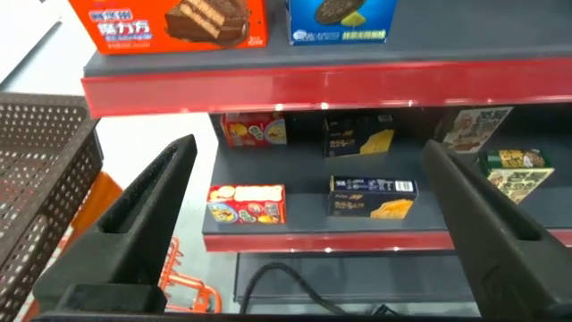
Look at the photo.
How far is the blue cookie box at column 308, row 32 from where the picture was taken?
27.1 cm

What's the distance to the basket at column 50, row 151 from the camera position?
39.6 cm

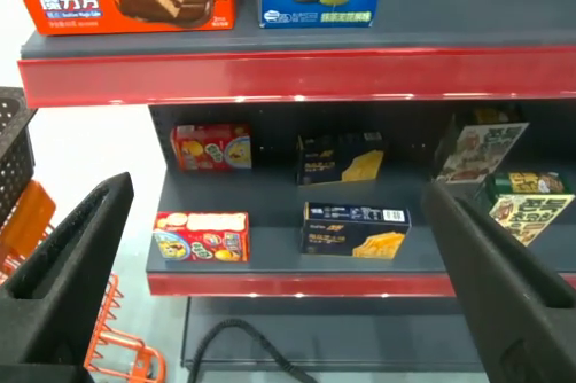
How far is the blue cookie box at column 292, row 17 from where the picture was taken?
30.6 cm

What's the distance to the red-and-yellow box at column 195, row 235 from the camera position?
60.1 cm

